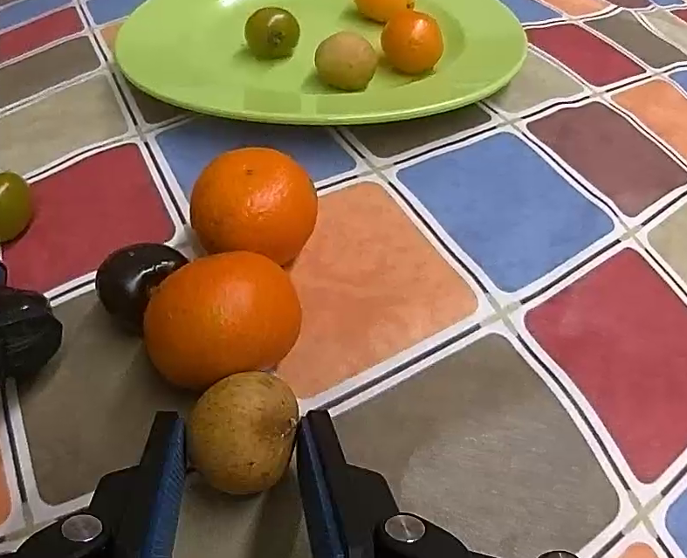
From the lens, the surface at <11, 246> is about 17.9 cm away.
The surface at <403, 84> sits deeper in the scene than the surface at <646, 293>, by 6.6 cm.
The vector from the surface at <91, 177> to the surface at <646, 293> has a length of 22.2 cm.
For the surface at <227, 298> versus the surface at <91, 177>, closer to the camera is the surface at <227, 298>.
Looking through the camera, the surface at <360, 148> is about 21.6 cm away.
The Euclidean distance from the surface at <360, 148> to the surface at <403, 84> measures 4.9 cm.
